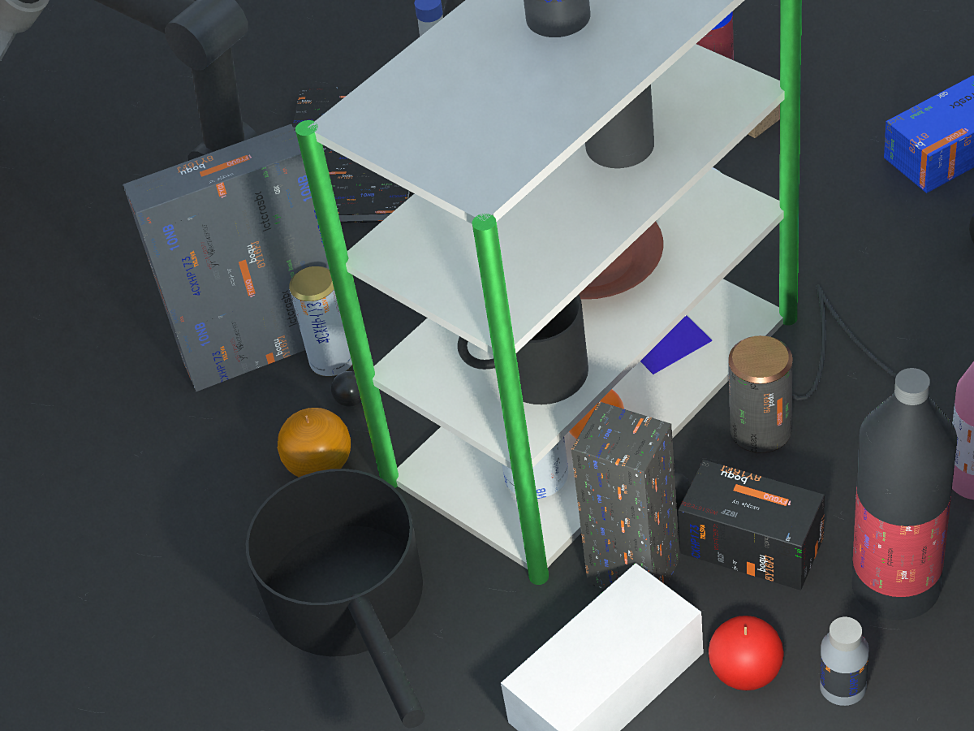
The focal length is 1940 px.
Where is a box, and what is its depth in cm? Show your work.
Location: (934, 137)
Endpoints: (921, 102), (959, 175)
Size in pixels = √((959 - 921)² + (175 - 102)²) = 82 px
Physical size ≈ 9.8 cm
Distance = focal length × physical size / size in pixels = 1940 × 9.8 / 82 = 231.9 cm
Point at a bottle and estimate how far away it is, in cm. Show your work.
Location: (902, 501)
Endpoints: (857, 491), (951, 496)
Size in pixels = √((951 - 857)² + (496 - 491)²) = 94 px
Physical size ≈ 8.6 cm
Distance = focal length × physical size / size in pixels = 1940 × 8.6 / 94 = 177.5 cm
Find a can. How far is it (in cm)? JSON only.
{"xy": [320, 321], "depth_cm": 214.5}
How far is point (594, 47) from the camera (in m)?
1.757
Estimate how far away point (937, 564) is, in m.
1.874
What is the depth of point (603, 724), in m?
1.835
